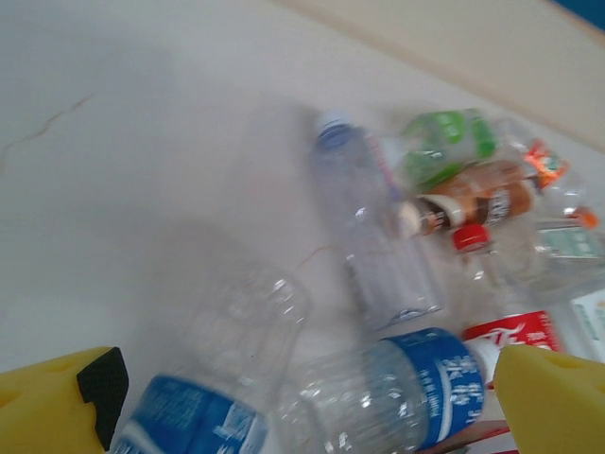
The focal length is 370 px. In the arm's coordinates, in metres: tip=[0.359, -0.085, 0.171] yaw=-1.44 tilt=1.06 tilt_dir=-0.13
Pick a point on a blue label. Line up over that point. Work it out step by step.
Blue label: pixel (180, 416)
Going straight down, the gripper lands at: (226, 403)
Gap right in the image ≈ -0.018 m
Gap up in the image ≈ -0.005 m
Image right, in the arm's axes = (cos(yaw), sin(yaw)) = (cos(-1.44), sin(-1.44)) = (0.130, -0.991)
Image up, in the arm's axes = (-sin(yaw), cos(yaw)) = (0.991, 0.130)
Move = gap right × image right + gap up × image up = -0.018 × (0.130, -0.991) + (-0.005) × (0.991, 0.130) = (-0.007, 0.017) m
Target = tip + move = (0.359, -0.085) + (-0.007, 0.017) = (0.352, -0.068) m
Distance to move = √((-0.007)² + 0.017²) = 0.018 m
Already lined up (within 0.02 m)? 0.018 < 0.02, so yes
